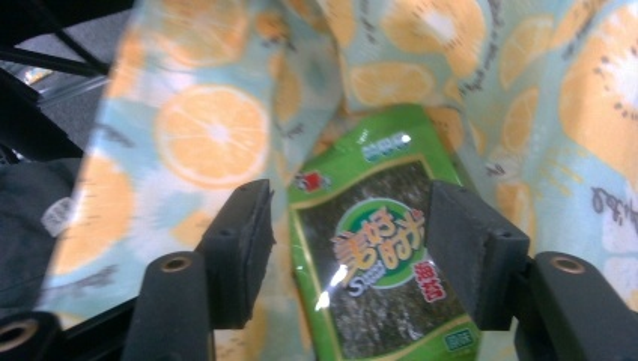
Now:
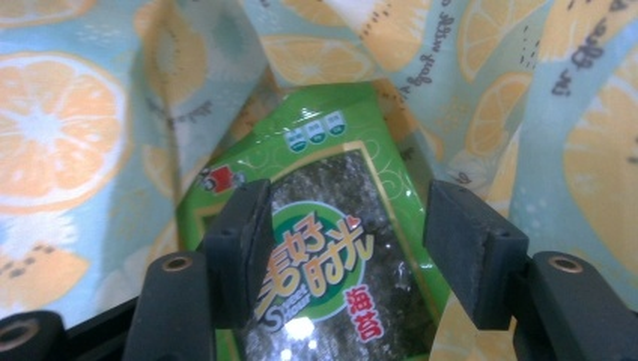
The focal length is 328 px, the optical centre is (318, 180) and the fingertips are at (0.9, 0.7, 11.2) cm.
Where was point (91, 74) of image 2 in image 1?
[247, 101]
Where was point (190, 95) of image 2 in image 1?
[288, 119]
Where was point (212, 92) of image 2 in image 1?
[304, 116]
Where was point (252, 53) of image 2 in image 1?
[330, 88]
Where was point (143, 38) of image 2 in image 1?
[275, 78]
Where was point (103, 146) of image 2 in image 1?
[254, 149]
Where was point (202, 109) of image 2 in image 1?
[297, 129]
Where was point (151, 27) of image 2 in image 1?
[278, 72]
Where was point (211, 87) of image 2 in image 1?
[303, 113]
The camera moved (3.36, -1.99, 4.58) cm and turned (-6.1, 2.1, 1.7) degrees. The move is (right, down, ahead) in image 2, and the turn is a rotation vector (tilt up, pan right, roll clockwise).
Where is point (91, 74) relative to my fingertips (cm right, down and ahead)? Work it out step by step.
Same point in image 1: (247, 101)
Lens distortion: small
Without the rotation = (247, 101) rotated by (6.1, -2.1, -1.7) degrees = (229, 64)
Shift in x = 229 − 91 = 138 px
Pixels from centre = 229 − 318 = -89 px
Depth = (focal length × move right − pixels from centre × move ahead) ÷ shift = (328 × 3.36 − (-89) × 4.58) ÷ 138 = (1102.08 − (-407.62)) ÷ 138 = 1509.7 ÷ 138 = 10.9 cm
Right of the camera = (x − centre x) × depth ÷ focal length = (91 − 318) × 10.9 ÷ 328 = -7.5 cm
Down from the camera = (y − centre y) × depth ÷ focal length = (74 − 180) × 10.9 ÷ 328 = -3.5 cm
From the fingertips = (right, down, depth) − fingertips = (-7.5, -3.5, 10.9) − (0.9, 0.7, 11.2) = (-8.4, -4.2, -0.3) cm
Between the fingers? no
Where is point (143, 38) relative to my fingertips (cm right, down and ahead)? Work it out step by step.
Same point in image 1: (275, 78)
Lens distortion: small
Without the rotation = (275, 78) rotated by (6.1, -2.1, -1.7) degrees = (257, 39)
Shift in x = 257 − 143 = 114 px
Pixels from centre = 257 − 318 = -61 px
Depth = (focal length × move right − pixels from centre × move ahead) ÷ shift = (328 × 3.36 − (-61) × 4.58) ÷ 114 = (1102.08 − (-279.38)) ÷ 114 = 1381.46 ÷ 114 = 12.1 cm
Right of the camera = (x − centre x) × depth ÷ focal length = (143 − 318) × 12.1 ÷ 328 = -6.5 cm
Down from the camera = (y − centre y) × depth ÷ focal length = (38 − 180) × 12.1 ÷ 328 = -5.2 cm
From the fingertips = (right, down, depth) − fingertips = (-6.5, -5.2, 12.1) − (0.9, 0.7, 11.2) = (-7.4, -5.9, 0.9) cm
Between the fingers? no
